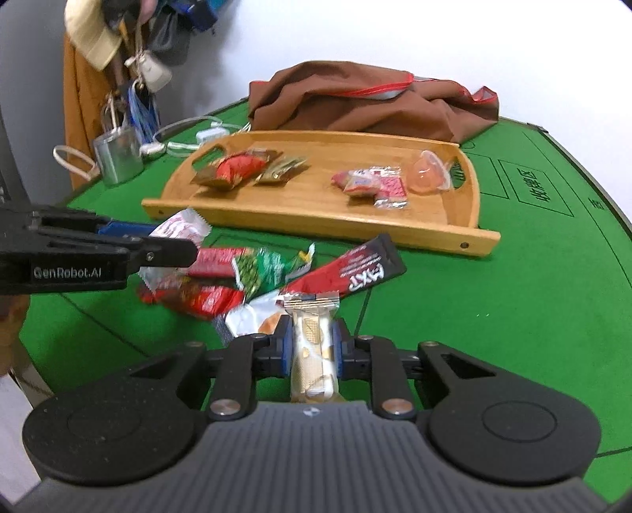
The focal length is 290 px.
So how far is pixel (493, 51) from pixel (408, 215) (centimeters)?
Pixel (493, 51) and pixel (408, 215) sit about 76.4cm from each other.
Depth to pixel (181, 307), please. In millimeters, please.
In camera coordinates, pixel (181, 307) has a depth of 208mm.
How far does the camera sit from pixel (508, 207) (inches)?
Pixel (508, 207) has a depth from the camera of 12.1in.
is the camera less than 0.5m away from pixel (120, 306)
Yes
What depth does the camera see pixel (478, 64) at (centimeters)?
Pixel (478, 64) sits 63.4cm from the camera.
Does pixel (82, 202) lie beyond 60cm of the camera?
No
